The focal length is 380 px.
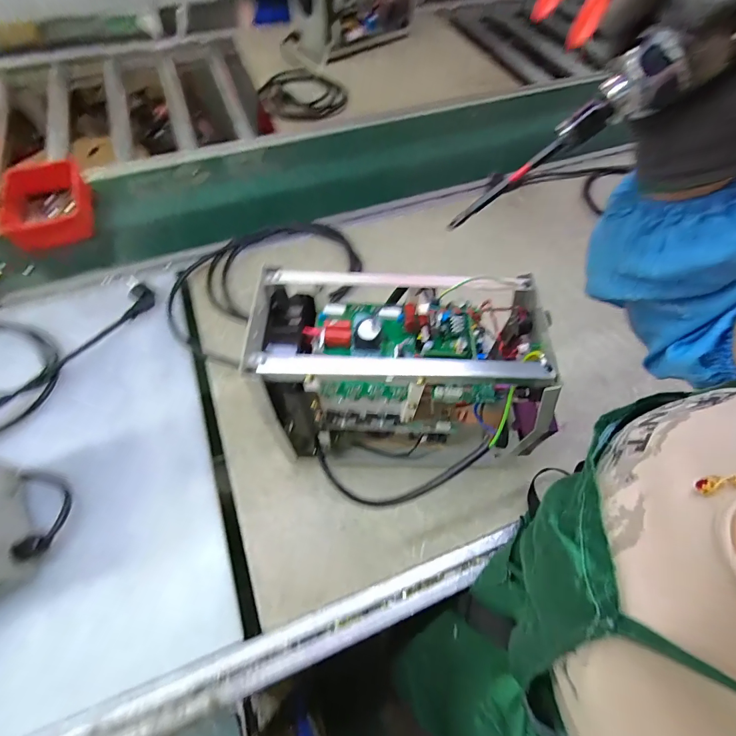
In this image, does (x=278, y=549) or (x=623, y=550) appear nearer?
(x=623, y=550)

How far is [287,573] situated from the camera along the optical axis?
1.491 feet

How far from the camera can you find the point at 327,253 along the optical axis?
2.357 ft

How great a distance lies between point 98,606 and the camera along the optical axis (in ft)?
1.44

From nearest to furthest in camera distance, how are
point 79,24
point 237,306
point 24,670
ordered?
1. point 24,670
2. point 237,306
3. point 79,24

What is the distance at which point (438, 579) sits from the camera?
1.503 feet

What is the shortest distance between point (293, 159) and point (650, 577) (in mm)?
1007

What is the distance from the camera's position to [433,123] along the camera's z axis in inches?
39.93

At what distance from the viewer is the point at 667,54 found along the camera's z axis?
0.18 m

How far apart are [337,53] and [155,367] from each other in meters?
1.15

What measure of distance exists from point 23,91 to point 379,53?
1139 millimetres

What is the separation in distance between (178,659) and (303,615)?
0.459 feet

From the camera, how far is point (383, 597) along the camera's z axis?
17.59 inches

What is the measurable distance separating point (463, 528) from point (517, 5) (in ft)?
5.46

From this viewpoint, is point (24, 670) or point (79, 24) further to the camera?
point (79, 24)

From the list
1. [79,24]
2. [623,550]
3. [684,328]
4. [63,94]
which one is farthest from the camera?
[79,24]

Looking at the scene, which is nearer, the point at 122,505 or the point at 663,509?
the point at 663,509

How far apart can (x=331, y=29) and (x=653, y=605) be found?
1.48 meters

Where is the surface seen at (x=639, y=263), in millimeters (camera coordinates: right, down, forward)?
(203, -78, 280)

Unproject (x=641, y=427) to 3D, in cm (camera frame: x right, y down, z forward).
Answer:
(18.7, 4.1, 25.7)

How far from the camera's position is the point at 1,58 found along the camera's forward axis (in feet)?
3.79

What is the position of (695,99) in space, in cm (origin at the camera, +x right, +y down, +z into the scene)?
(17.4, -14.3, 20.0)

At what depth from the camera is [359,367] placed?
0.33m
